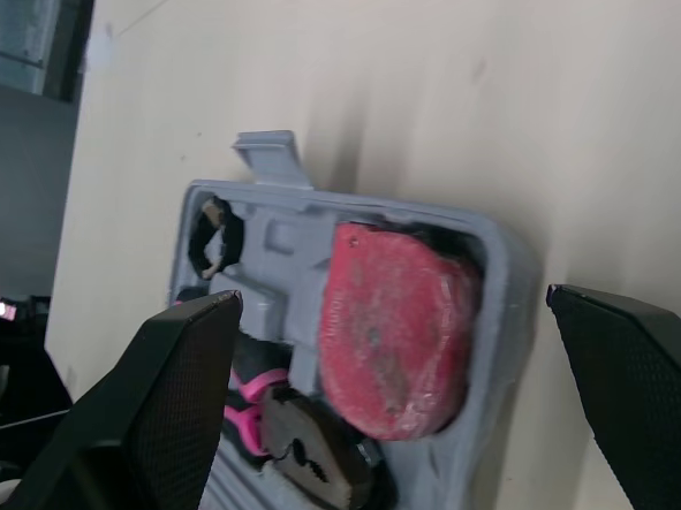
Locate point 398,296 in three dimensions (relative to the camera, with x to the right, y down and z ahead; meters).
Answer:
(0.016, 0.011, 0.123)

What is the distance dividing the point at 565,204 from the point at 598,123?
20 millimetres

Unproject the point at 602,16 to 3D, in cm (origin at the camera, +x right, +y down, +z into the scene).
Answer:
(6.4, -5.8, 10.9)

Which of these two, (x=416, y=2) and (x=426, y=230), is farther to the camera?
(x=416, y=2)

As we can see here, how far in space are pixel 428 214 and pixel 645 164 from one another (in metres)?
0.05

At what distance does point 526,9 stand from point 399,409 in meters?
0.11

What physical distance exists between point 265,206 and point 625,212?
0.14 meters

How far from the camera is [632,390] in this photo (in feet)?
0.23

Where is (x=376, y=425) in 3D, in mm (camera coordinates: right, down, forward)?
(10, 46, 122)

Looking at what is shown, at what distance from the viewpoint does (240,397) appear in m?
0.19

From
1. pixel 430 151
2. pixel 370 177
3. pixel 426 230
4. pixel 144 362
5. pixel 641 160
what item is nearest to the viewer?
pixel 144 362

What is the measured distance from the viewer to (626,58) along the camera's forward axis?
104 mm

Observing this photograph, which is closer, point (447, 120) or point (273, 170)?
point (447, 120)

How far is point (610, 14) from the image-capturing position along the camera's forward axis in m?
0.11

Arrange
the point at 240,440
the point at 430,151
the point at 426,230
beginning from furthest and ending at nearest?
1. the point at 240,440
2. the point at 430,151
3. the point at 426,230

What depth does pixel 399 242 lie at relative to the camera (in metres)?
0.12

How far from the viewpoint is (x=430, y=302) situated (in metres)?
0.11

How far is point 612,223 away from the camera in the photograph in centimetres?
10.3

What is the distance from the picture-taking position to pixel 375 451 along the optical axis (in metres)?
0.14

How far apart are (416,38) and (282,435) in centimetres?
14.9

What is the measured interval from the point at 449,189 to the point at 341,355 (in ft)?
0.20

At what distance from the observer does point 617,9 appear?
0.350ft

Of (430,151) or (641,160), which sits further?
(430,151)
